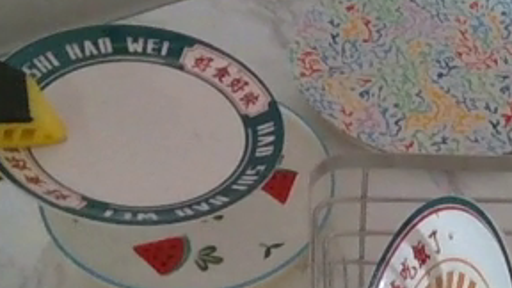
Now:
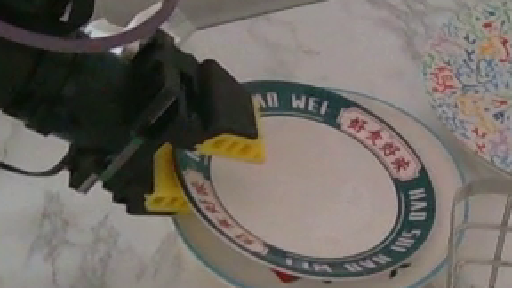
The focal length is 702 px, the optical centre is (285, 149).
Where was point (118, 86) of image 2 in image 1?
moved
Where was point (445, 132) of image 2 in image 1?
[312, 114]
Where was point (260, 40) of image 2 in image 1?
hidden
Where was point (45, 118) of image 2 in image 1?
moved
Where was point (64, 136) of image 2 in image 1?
moved
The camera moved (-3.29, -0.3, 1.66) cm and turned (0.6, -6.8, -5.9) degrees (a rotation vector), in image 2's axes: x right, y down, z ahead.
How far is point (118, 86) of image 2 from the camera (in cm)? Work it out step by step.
Same point in image 1: it moved, so can't triangulate
Depth ≈ 37.3 cm
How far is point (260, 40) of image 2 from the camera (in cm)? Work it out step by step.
Same point in image 1: hidden, so can't triangulate
Depth ≈ 67.2 cm
